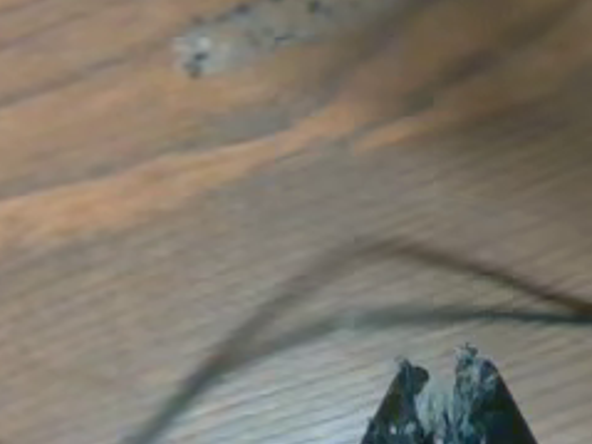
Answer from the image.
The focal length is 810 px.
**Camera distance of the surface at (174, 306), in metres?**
0.242 metres

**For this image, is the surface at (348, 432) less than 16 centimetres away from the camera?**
No

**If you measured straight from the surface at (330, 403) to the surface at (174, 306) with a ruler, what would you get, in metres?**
0.053 metres

